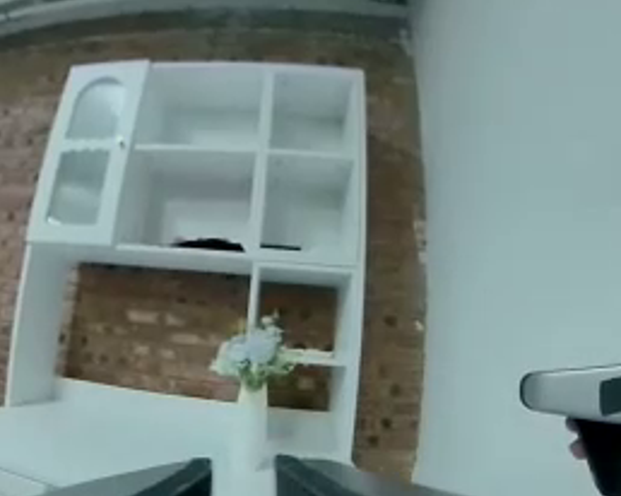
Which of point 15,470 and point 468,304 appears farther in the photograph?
point 468,304

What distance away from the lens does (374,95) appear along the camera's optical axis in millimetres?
1467

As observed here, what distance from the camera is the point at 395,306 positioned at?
125.1 centimetres

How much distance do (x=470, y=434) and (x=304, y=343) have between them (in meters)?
0.572

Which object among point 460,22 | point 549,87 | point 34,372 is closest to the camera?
point 549,87

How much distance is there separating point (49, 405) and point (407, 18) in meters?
2.149

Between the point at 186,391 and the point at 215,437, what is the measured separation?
250 millimetres

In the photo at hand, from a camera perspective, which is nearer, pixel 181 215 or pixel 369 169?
pixel 181 215

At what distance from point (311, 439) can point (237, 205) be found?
2.589 ft

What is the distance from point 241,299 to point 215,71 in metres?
0.764

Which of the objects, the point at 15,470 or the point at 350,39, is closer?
the point at 15,470

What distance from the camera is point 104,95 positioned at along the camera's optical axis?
1.007m

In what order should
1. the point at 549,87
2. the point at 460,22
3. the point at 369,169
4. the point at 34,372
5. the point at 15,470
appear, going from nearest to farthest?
the point at 15,470 → the point at 549,87 → the point at 34,372 → the point at 460,22 → the point at 369,169

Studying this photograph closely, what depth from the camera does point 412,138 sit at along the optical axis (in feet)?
4.703

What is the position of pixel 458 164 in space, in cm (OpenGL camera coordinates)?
(46.8, 26.2, -114.1)

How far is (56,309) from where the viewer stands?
3.295 feet

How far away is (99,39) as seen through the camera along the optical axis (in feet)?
4.654

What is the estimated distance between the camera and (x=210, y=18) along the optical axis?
1.501 meters

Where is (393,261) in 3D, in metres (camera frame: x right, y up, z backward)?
(0.292, -0.045, -1.291)

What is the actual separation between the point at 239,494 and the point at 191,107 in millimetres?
1245

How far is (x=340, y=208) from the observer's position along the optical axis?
1.259 m

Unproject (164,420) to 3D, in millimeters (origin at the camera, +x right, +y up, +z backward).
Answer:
(-429, -527, -968)

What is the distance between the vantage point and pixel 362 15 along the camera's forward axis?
5.231 feet
